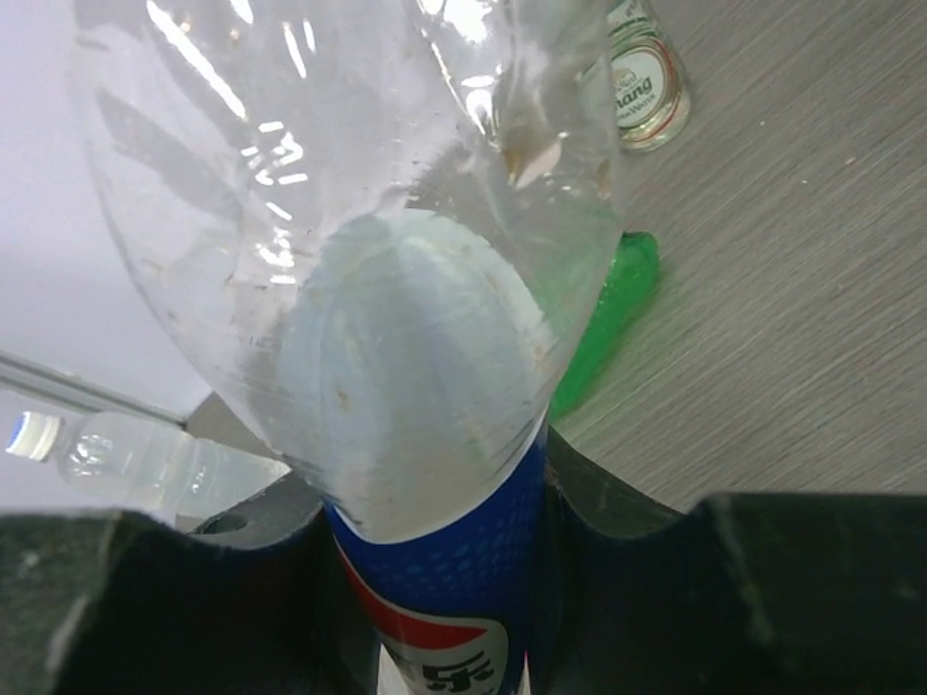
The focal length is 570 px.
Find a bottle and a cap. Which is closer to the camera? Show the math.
Bottle: at (648, 73), depth ≈ 34.2 cm
Cap: at (36, 430), depth ≈ 38.3 cm
Depths: 34.2 < 38.3
Closer to the camera: bottle
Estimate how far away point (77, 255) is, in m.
0.614
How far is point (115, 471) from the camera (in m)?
0.408
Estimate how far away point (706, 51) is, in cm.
39.8
